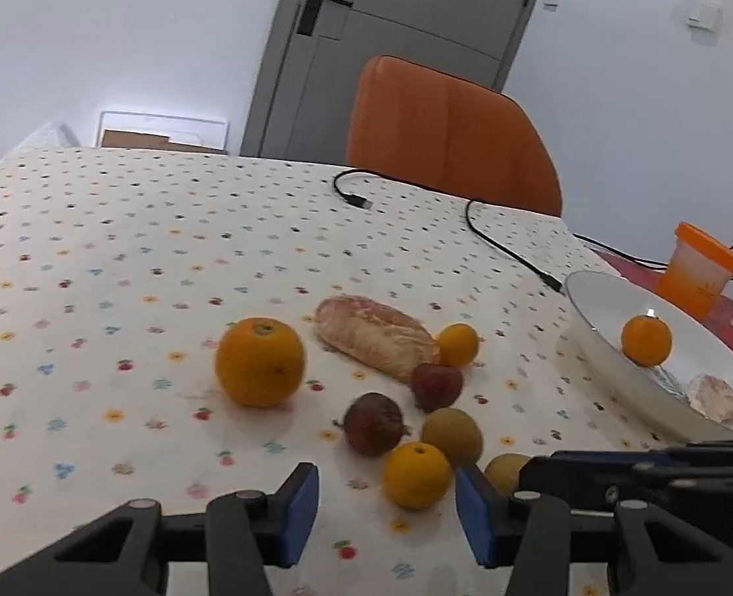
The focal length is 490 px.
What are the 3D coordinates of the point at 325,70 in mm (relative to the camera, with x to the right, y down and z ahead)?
(-147, -795, 1575)

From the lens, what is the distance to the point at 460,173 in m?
0.796

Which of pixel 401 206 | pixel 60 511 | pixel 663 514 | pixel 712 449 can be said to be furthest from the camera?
pixel 401 206

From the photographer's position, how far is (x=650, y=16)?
105.1 cm

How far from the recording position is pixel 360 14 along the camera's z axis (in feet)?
4.894

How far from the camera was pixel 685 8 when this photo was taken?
3.039 ft

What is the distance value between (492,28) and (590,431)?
5.847ft

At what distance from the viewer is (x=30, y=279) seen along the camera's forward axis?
23.0 centimetres

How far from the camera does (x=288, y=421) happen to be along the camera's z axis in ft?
0.651

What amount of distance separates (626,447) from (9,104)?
6.313ft

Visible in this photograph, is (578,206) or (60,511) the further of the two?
(578,206)

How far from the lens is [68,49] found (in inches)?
50.03

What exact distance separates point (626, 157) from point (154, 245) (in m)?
1.257

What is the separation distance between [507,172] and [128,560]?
2.792ft

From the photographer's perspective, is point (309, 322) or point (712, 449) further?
point (309, 322)

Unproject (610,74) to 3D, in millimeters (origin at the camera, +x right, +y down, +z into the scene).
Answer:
(704, -687, 1217)

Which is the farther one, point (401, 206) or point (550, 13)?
point (550, 13)

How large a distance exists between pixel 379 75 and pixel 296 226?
1.168 ft

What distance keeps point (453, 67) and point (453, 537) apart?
180.3 centimetres

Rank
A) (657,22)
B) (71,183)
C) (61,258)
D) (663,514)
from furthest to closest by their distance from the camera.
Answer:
(657,22) → (71,183) → (61,258) → (663,514)

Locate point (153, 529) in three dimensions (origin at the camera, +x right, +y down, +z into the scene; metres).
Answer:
(-0.041, 0.042, 0.079)

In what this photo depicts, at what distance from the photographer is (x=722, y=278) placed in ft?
1.562

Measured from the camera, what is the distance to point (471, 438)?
0.632ft
